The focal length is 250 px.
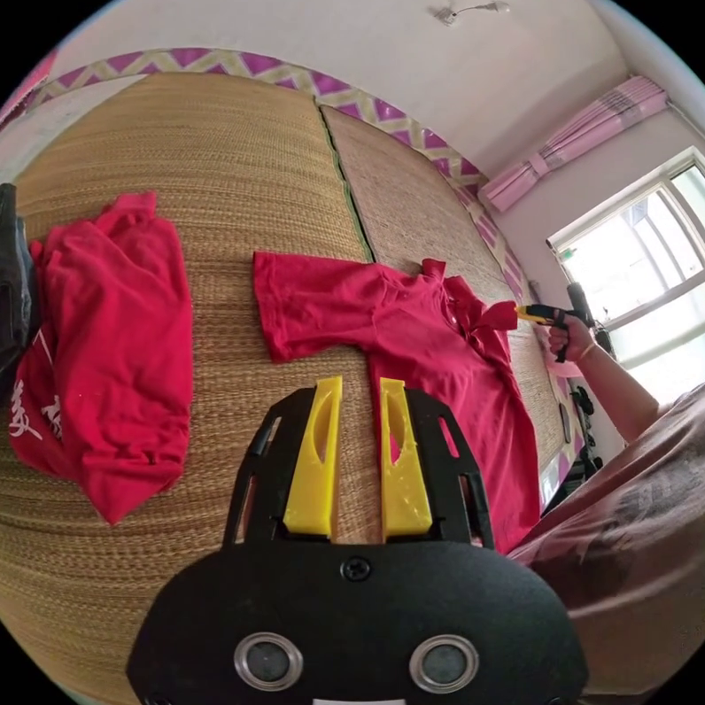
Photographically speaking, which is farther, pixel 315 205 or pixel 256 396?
pixel 315 205

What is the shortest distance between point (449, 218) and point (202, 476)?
1.386 m

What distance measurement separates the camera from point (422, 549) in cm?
4.5

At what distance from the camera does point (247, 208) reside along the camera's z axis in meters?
0.437

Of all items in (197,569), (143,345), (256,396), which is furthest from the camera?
(256,396)

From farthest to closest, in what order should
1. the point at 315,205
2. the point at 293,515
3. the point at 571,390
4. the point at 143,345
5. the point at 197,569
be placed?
the point at 571,390 > the point at 315,205 > the point at 143,345 > the point at 293,515 > the point at 197,569

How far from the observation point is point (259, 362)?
32.8 cm

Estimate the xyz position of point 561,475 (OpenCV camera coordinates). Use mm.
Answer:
(954, 534, 790)

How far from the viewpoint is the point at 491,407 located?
1.919 feet

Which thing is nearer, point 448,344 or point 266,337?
point 266,337

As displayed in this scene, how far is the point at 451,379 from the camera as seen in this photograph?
0.503 m

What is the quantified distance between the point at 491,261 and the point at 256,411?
1.409 meters

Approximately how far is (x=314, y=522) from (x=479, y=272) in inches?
46.40

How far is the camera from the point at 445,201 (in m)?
1.244

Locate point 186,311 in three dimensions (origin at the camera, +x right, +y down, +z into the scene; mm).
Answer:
(-201, -54, 265)

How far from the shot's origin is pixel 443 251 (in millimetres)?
873

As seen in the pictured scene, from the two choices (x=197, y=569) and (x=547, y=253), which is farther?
(x=547, y=253)

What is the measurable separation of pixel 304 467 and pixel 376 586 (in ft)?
0.146

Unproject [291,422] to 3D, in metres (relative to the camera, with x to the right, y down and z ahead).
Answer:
(-0.024, 0.027, 0.093)

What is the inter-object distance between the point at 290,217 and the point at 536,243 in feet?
6.794

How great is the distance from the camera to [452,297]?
720 millimetres

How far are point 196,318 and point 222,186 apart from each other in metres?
0.342

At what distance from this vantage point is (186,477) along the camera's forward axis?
225 mm
